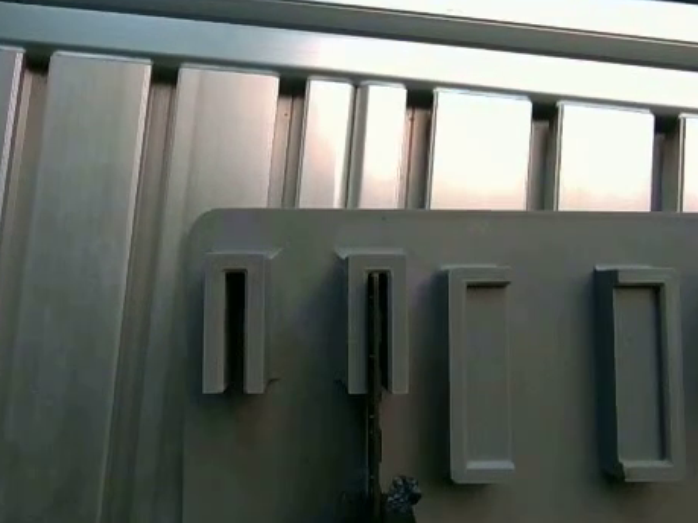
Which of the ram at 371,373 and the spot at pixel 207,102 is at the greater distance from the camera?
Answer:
It would be the spot at pixel 207,102.
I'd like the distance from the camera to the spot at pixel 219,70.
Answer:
Roughly 18 cm.
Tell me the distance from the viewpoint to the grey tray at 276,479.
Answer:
It's 17 cm away.
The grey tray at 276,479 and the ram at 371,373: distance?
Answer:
5 cm or so.
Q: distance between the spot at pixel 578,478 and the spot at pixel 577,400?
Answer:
approx 2 cm
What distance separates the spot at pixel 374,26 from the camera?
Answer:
It's roughly 18 cm from the lens.
